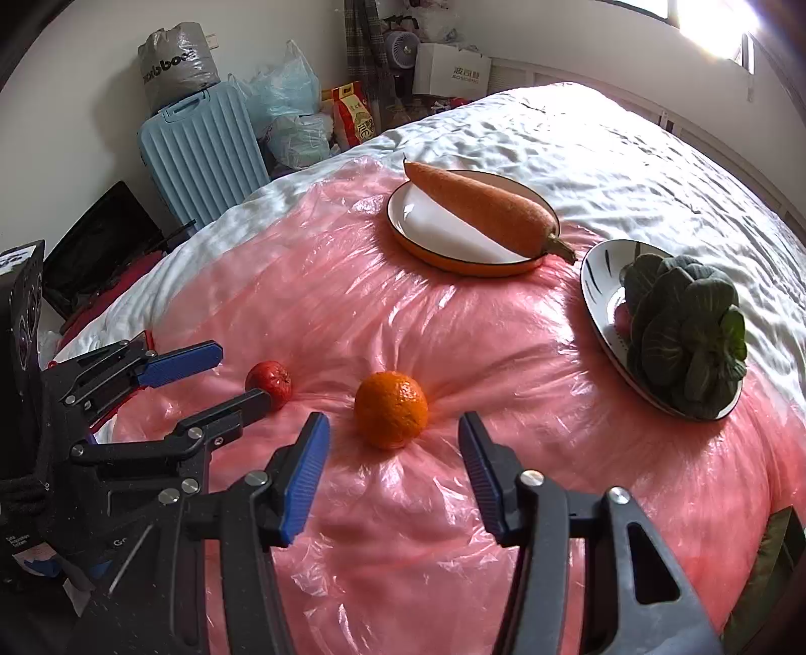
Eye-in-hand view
If this photo were rotated a quarter turn anticlockwise, which part would the blue suitcase seen at (201, 150) end up in, bottom or top?
bottom
Which direction, right or left, would a camera pan that heads toward the blue suitcase seen at (201, 150)?
left
Which side edge, left or right, would the red fruit seen at (270, 378) leave the frame through if it took the longest horizontal path out?
right
